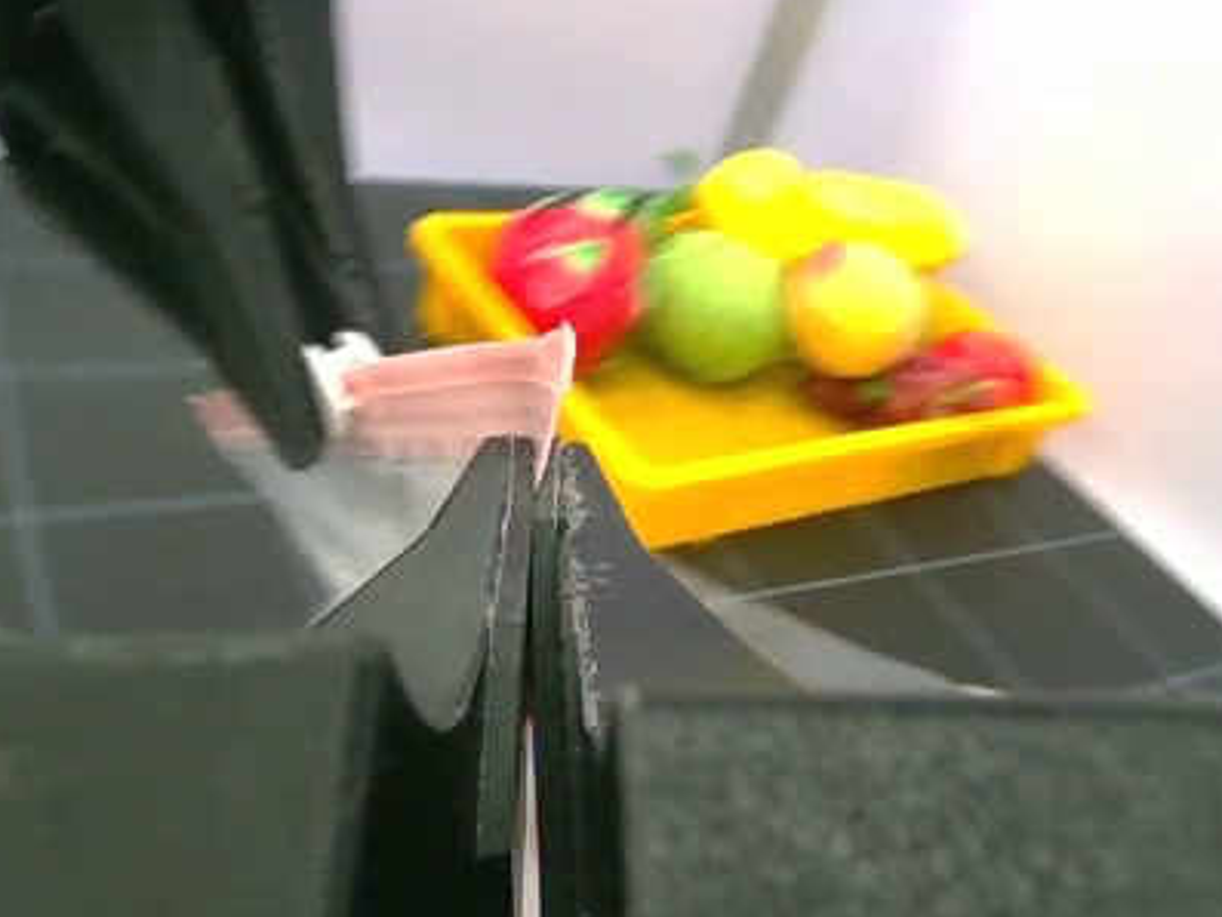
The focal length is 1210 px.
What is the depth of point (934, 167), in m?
0.900
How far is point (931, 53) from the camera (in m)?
0.902
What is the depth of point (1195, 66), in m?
0.728
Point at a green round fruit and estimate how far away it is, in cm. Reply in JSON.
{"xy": [712, 324], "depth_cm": 70.0}
